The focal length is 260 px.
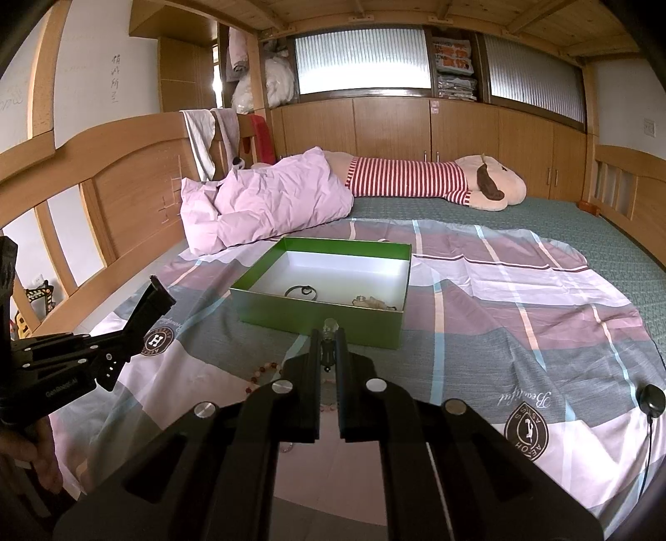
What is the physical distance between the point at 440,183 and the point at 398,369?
89.2 cm

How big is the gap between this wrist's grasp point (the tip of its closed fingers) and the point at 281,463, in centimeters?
20.0

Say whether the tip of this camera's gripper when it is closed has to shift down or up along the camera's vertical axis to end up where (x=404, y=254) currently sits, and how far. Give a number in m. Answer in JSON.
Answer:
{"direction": "up", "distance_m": 0.068}

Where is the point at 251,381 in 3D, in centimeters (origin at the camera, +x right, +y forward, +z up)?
(-10.7, 31.8, -15.2)

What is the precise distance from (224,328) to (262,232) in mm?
362

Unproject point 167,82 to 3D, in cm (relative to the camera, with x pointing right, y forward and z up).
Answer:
(-142.4, 144.5, 166.0)

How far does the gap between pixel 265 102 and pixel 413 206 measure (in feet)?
3.10

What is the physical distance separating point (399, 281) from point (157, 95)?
2.37 m

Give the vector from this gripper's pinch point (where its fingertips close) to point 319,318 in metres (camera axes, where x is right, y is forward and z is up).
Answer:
(-0.014, 0.231, -0.030)

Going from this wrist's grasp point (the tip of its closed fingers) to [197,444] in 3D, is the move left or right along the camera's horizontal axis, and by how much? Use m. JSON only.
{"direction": "left", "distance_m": 0.033}

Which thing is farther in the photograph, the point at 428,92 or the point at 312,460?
the point at 428,92

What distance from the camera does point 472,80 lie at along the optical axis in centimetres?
102.2

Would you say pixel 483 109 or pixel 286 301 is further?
pixel 483 109

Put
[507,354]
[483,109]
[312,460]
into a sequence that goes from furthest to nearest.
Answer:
[483,109] > [507,354] > [312,460]

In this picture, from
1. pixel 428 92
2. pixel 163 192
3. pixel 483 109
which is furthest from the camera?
pixel 428 92

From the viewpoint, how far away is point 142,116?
19.09 inches

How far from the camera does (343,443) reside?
0.24 metres

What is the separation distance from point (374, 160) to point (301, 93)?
1.992 ft

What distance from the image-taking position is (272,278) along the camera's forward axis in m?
0.52

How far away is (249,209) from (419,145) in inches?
35.99

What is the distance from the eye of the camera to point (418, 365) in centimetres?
32.1

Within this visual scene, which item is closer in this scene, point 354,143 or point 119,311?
point 119,311

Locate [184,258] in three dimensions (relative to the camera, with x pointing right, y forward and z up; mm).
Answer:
(-434, 680, 37)

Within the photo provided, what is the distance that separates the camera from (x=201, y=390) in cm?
30.3

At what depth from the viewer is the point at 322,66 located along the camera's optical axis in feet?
3.49

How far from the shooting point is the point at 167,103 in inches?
60.82

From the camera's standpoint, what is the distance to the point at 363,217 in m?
0.84
